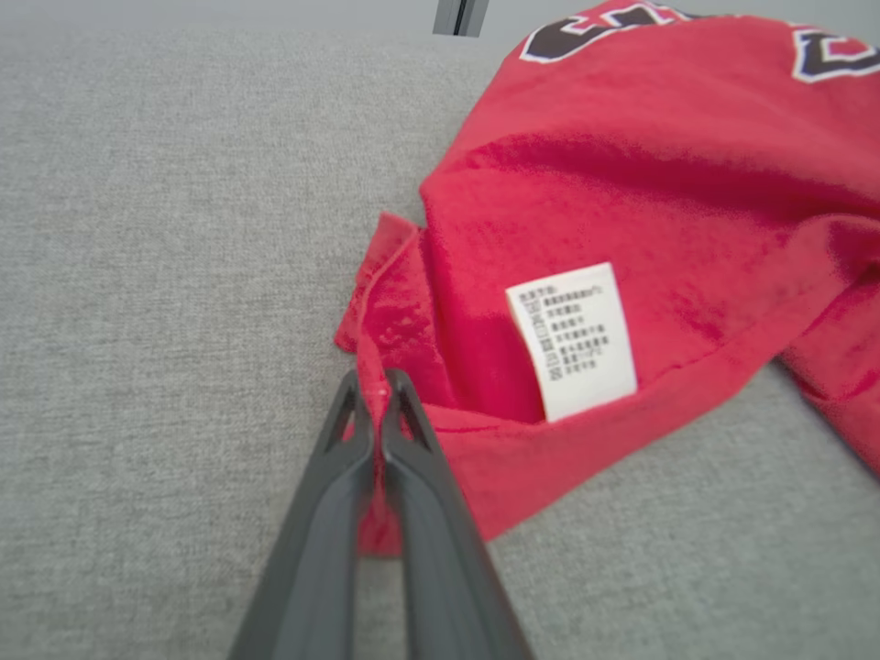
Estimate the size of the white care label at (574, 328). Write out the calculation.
Actual size ≈ 3.4 cm
Edge pixels: (557, 274), (599, 405)
Size in the image = √((599 - 557)² + (405 - 274)²) = 138 px
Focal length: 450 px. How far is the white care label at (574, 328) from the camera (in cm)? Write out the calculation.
Distance = focal length × actual size / size in the image = 450 × 3.4 / 138 = 11.1 cm
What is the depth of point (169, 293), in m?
0.132
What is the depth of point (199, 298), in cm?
13.2
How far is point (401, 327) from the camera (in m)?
0.116
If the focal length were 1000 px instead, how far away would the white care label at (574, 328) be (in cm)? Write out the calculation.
Distance = focal length × actual size / size in the image = 1000 × 3.4 / 138 = 24.6 cm
